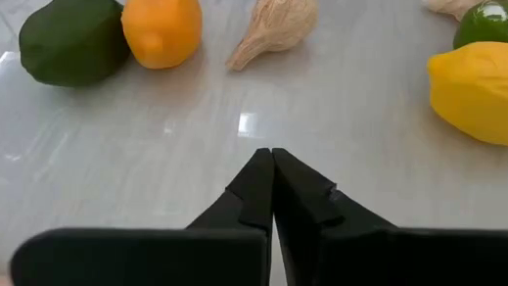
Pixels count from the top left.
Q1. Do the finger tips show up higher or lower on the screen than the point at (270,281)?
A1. higher

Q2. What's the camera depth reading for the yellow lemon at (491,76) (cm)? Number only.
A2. 15.3

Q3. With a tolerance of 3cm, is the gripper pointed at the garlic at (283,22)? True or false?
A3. false

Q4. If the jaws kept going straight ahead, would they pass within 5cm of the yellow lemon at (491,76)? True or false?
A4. false

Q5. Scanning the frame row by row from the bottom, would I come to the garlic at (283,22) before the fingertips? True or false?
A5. false

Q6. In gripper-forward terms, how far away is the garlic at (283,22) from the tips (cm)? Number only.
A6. 11.6

